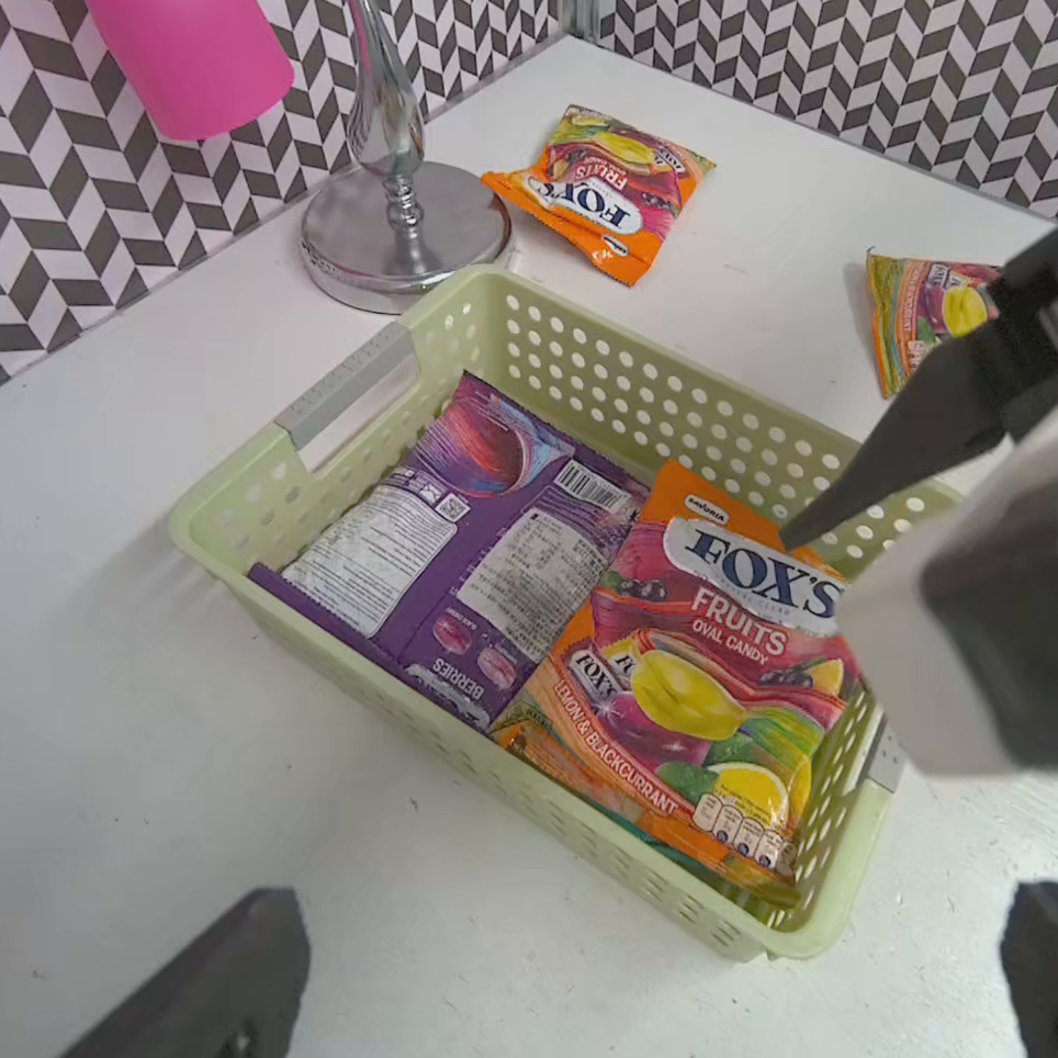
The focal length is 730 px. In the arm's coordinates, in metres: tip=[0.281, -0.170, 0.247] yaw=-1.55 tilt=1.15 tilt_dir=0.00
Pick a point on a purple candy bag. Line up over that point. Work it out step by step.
Purple candy bag: at (450, 577)
Spot straight below the gripper: (583, 1038)
Gap right in the picture ~ -0.066 m
Gap up in the picture ~ 0.162 m
Picture right, in the arm's axes = (cos(yaw), sin(yaw)) = (cos(-1.55), sin(-1.55)) = (0.021, -1.000)
Picture up, in the arm's axes = (-sin(yaw), cos(yaw)) = (1.000, 0.021)
Move = gap right * picture right + gap up * picture up = -0.066 * (0.021, -1.000) + 0.162 * (1.000, 0.021) = (0.161, 0.069) m
Target = tip + move = (0.281, -0.170) + (0.161, 0.069) = (0.442, -0.101) m
Length of the move = sqrt(0.161**2 + 0.069**2) = 0.175 m
Lined up before the move (within 0.02 m)? 0.175 >= 0.02, so no
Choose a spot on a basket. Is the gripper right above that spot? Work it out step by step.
Basket: at (640, 403)
Spot straight below the gripper: (583, 1038)
Gap right in the picture ~ 0.028 m
Gap up in the picture ~ 0.269 m
Picture right, in the arm's axes = (cos(yaw), sin(yaw)) = (cos(-1.55), sin(-1.55)) = (0.021, -1.000)
Picture up, in the arm's axes = (-sin(yaw), cos(yaw)) = (1.000, 0.021)
Move = gap right * picture right + gap up * picture up = 0.028 * (0.021, -1.000) + 0.269 * (1.000, 0.021) = (0.270, -0.022) m
Target = tip + move = (0.281, -0.170) + (0.270, -0.022) = (0.551, -0.192) m
Length of the move = sqrt(0.270**2 + (-0.022)**2) = 0.271 m
Lined up (within 0.02 m)? 0.271 >= 0.02, so no
